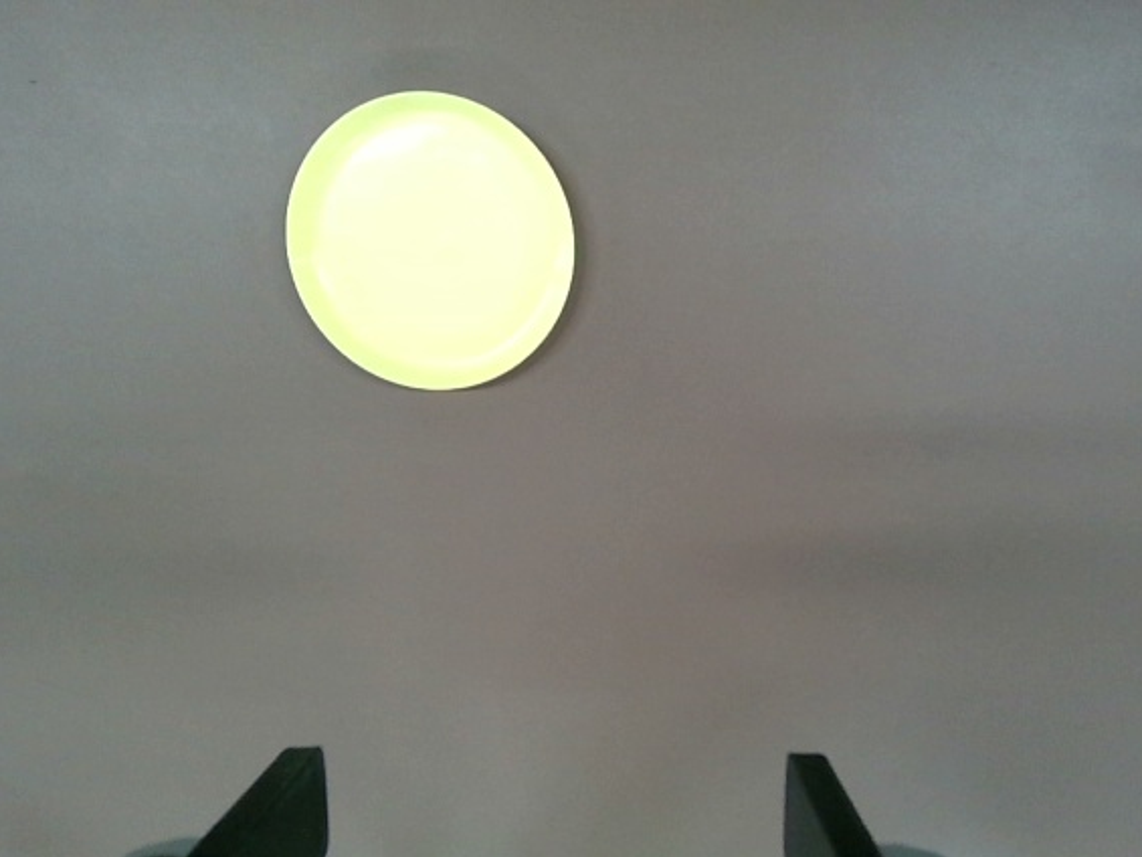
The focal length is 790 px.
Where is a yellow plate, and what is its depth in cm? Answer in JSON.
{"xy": [429, 213], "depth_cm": 50.9}
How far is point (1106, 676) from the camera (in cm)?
62.2
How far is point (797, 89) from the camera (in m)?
0.496
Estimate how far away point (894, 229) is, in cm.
52.2
